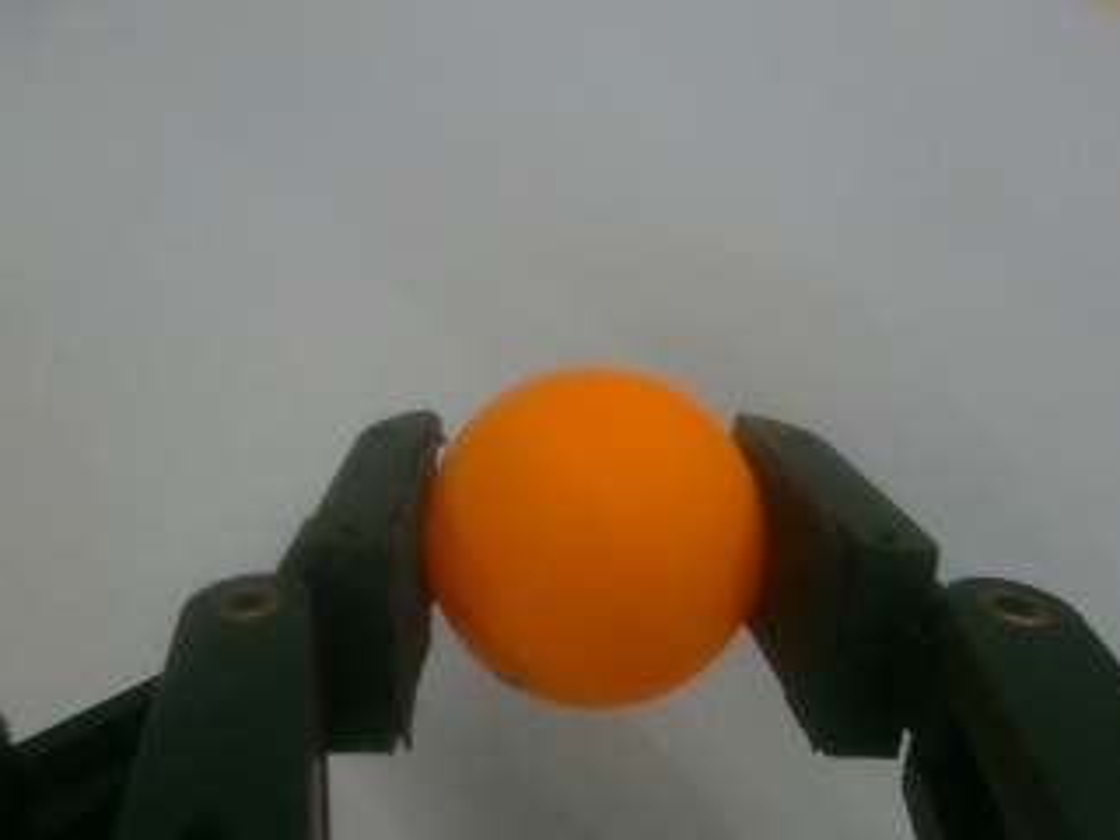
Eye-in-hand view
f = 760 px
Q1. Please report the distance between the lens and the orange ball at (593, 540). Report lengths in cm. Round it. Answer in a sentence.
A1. The range from the camera to the orange ball at (593, 540) is 7 cm.

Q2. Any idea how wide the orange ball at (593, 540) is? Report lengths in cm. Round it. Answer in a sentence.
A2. A grasp on the orange ball at (593, 540) requires a jaw opening of about 4 cm.

